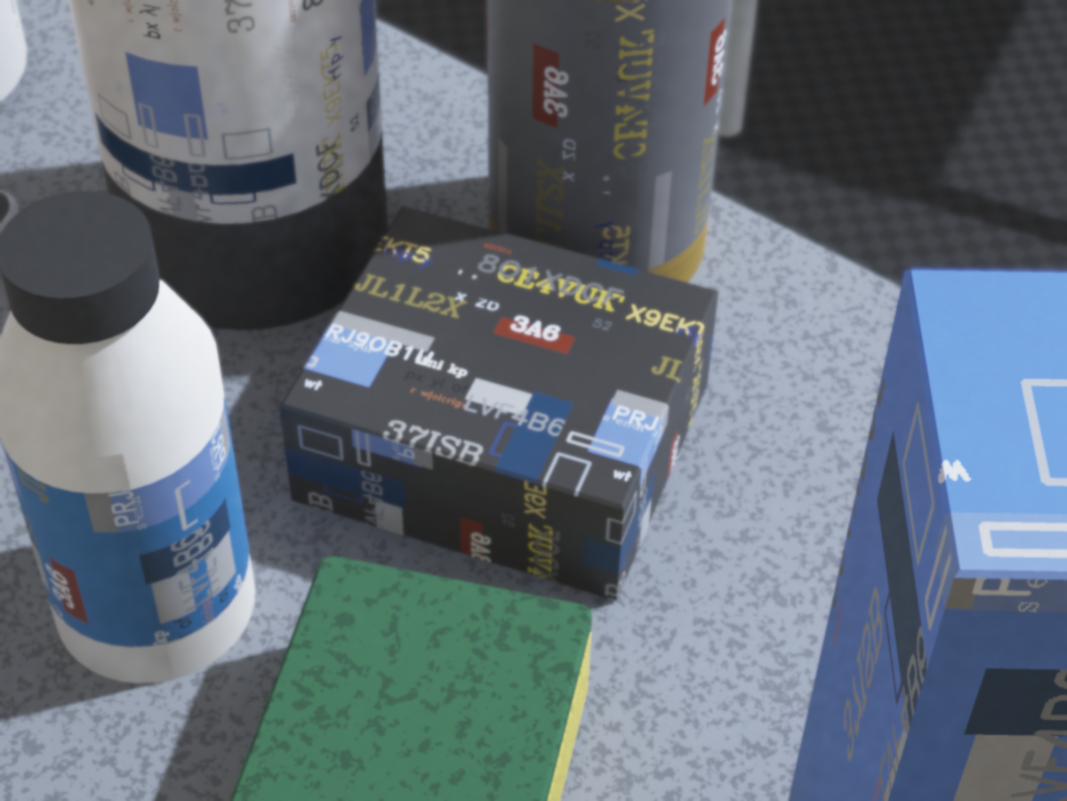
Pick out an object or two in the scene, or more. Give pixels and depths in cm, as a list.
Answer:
- box (501, 400): 46.4 cm

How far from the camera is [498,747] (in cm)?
40.8

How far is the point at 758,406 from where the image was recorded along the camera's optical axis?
20.22 inches

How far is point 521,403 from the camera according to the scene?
0.464 m

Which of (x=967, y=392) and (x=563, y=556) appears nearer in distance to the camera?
(x=967, y=392)

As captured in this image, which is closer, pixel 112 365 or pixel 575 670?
pixel 112 365

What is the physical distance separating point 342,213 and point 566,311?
2.82 inches

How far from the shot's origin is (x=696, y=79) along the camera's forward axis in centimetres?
48.4

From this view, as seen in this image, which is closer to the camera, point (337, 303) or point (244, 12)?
point (244, 12)

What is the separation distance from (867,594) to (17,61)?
1.178 feet

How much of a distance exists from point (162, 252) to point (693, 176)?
0.141 meters

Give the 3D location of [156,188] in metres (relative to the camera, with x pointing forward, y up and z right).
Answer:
(0.496, 0.054, -0.096)

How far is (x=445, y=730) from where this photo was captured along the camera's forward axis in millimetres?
410

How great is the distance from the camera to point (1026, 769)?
298 millimetres

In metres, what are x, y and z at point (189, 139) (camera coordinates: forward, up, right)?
(0.479, 0.064, -0.084)

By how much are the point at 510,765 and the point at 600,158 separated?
0.164m

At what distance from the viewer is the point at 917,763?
11.69 inches

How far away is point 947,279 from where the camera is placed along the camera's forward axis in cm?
29.7
